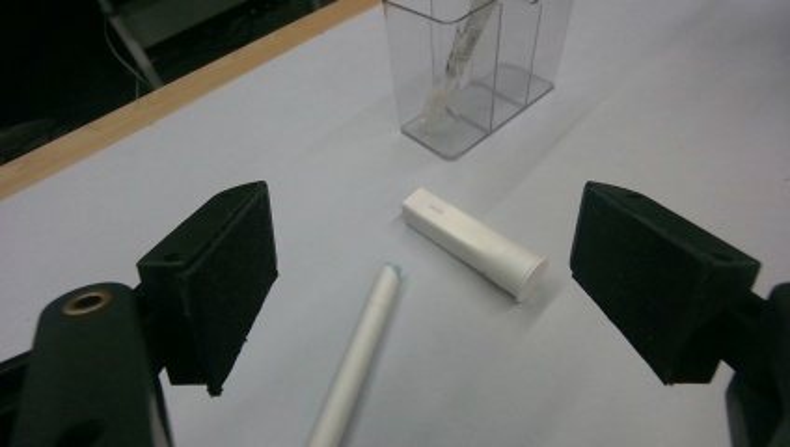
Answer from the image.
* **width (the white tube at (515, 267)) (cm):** 2.3
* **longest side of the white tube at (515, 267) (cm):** 9.0
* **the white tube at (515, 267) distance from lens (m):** 0.210
